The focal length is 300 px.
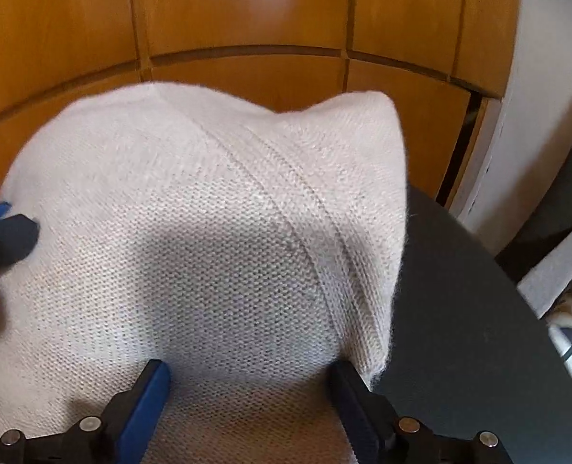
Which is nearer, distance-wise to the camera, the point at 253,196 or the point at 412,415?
the point at 253,196

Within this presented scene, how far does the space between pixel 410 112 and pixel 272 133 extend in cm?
67.1

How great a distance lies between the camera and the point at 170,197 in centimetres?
11.3

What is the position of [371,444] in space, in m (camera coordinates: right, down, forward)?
(0.027, 0.057, 0.064)

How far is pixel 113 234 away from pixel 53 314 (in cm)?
4.5

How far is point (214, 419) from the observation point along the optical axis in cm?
9.3

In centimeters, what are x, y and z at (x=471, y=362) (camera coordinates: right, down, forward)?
(17.8, 10.9, 21.4)

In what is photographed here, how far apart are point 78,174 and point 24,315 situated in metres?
0.078

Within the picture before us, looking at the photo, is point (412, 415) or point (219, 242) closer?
point (219, 242)

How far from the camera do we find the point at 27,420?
0.068 meters

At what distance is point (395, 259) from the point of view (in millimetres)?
122

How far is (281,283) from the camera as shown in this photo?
104 mm

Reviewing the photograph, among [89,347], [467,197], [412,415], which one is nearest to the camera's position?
[89,347]

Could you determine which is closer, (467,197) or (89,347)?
(89,347)

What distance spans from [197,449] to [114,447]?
0.040 metres

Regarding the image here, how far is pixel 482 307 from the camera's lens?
26.6 cm

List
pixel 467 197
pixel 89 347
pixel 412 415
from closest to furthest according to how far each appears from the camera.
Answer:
pixel 89 347, pixel 412 415, pixel 467 197

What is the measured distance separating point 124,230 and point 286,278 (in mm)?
68

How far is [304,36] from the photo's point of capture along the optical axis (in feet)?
1.561

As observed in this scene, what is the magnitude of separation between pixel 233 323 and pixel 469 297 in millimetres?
287

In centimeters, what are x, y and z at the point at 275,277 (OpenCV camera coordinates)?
(-0.4, 1.6, 10.4)

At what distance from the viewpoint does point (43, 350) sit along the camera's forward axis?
88 millimetres

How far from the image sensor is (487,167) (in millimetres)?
994
